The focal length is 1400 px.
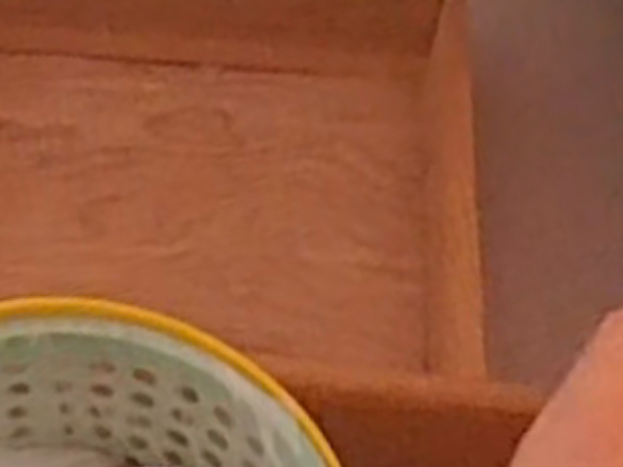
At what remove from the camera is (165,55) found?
87.3 centimetres

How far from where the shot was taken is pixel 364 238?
798mm

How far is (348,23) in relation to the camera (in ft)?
2.770

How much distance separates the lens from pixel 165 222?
0.812m

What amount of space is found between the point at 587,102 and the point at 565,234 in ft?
0.297

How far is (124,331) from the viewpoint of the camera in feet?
1.719

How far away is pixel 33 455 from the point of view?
0.589 m

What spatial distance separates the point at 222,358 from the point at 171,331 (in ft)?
0.070

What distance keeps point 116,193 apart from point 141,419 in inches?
10.98

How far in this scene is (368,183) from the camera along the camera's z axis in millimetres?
816

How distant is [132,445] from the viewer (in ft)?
1.911

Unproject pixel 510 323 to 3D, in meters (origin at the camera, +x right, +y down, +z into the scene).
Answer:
(0.138, 0.065, 1.029)

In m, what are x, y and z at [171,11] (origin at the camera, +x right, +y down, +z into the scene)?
(-0.086, -0.135, 0.860)

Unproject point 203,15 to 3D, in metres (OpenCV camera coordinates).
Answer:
(-0.066, -0.132, 0.859)

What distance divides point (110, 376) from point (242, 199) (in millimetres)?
281

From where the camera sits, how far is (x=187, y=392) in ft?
1.783
